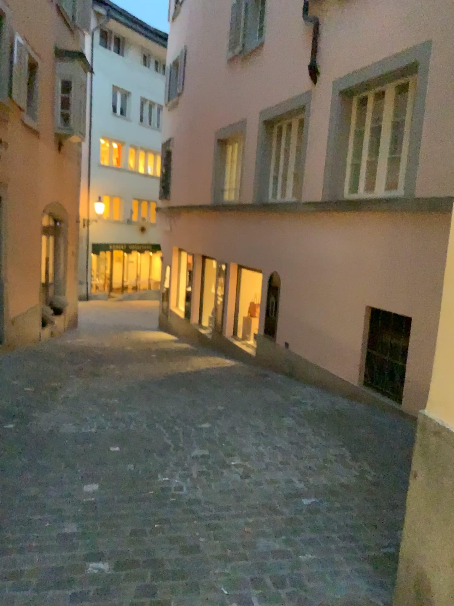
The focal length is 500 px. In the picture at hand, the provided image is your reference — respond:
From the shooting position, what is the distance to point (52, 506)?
293 centimetres

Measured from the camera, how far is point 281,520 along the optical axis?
110 inches

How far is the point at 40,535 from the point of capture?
2.61 metres

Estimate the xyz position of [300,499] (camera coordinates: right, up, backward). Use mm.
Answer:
(452, -1237, -3078)

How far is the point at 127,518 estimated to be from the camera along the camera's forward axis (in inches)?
111

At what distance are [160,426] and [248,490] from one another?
154cm

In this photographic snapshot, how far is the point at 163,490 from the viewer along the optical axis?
3.19 meters

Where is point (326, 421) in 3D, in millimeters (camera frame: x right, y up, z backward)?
(949, -1183, -4781)

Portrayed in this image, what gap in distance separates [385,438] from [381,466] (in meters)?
0.70

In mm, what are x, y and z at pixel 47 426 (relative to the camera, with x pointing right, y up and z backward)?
(-1584, -1148, -4473)

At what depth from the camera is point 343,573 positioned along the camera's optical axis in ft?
7.64

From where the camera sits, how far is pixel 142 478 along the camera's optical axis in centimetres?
337

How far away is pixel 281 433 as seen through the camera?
439 cm

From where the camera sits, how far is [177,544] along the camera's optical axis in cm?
255
